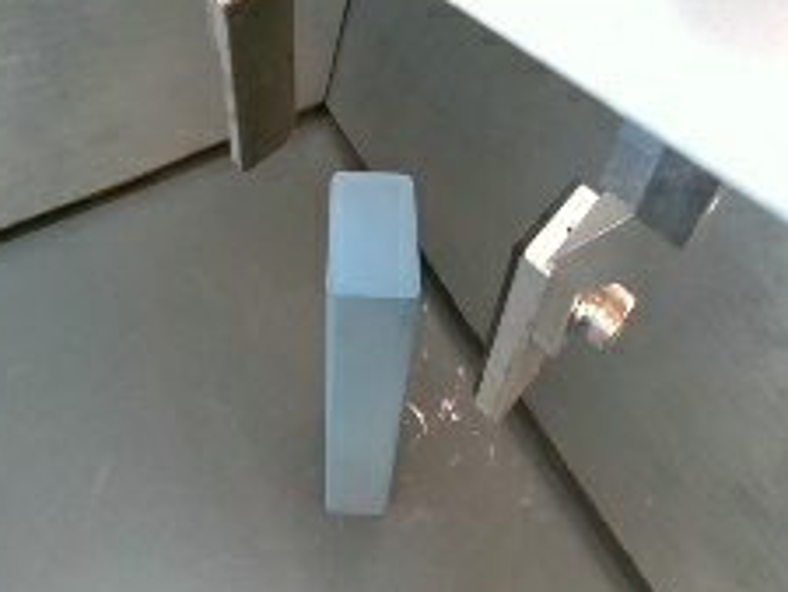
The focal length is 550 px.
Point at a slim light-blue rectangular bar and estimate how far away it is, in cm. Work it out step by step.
Pixel: (372, 236)
Edge pixels: (327, 343), (411, 343)
Apparent size = 411 - 327 = 84 px
Actual size ~ 2.5 cm
Distance from the camera = focal length * actual size / apparent size = 550 * 2.5 / 84 = 16.4 cm
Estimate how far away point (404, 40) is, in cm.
31.6
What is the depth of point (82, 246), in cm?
30.1
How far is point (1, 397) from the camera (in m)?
0.254
